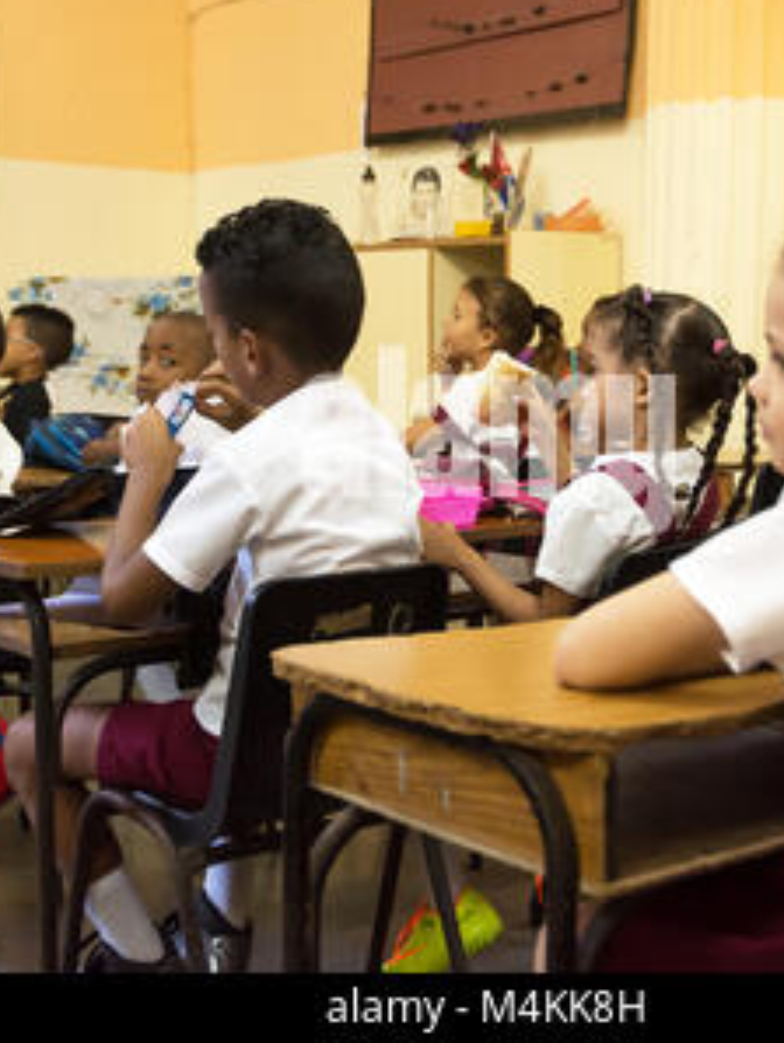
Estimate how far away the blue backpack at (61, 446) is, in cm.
386.8
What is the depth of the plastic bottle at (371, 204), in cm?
616.8
